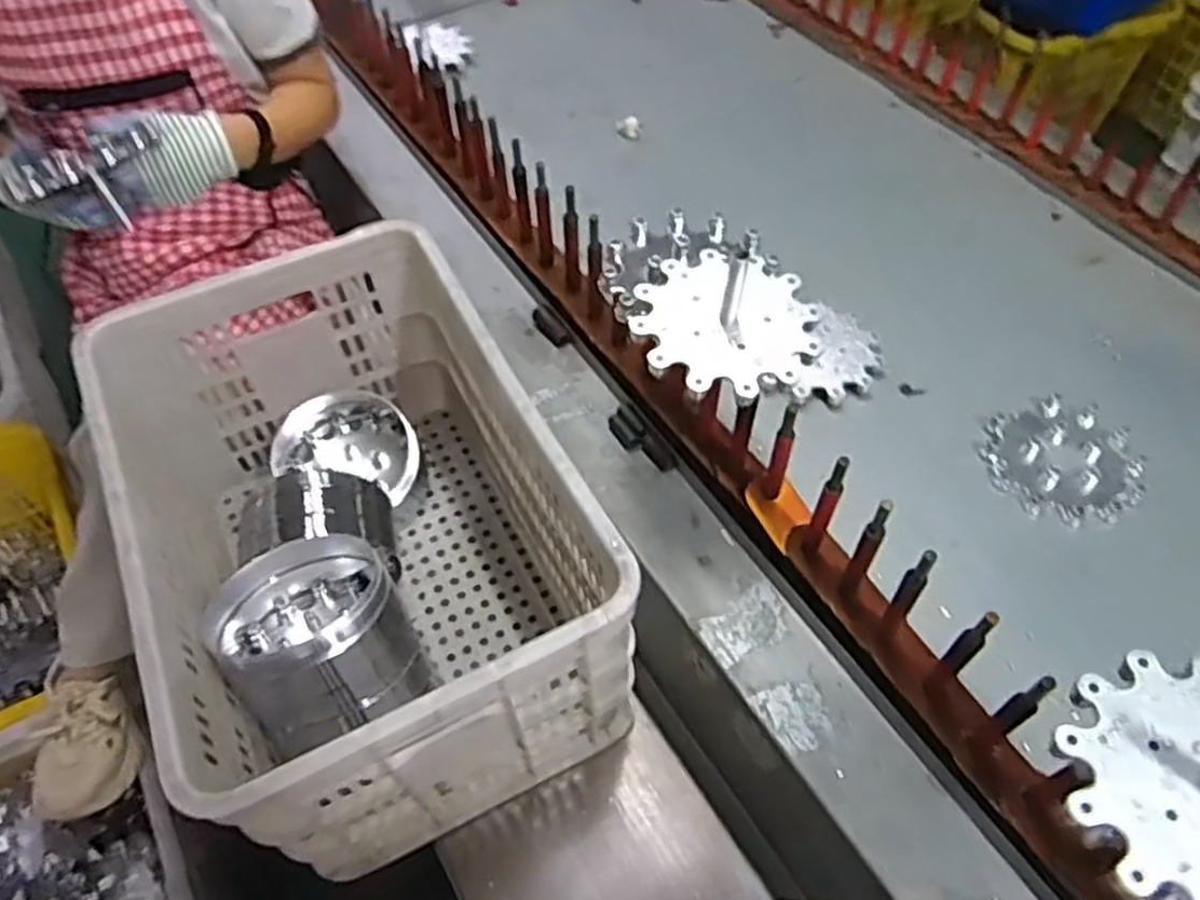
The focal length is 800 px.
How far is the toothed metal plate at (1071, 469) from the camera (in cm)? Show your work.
Edge pixels: (980, 460), (1143, 460)
Real size: about 15.7 cm
Apparent size = 1143 - 980 = 163 px
Distance = focal length * real size / apparent size = 800 * 15.7 / 163 = 77.1 cm
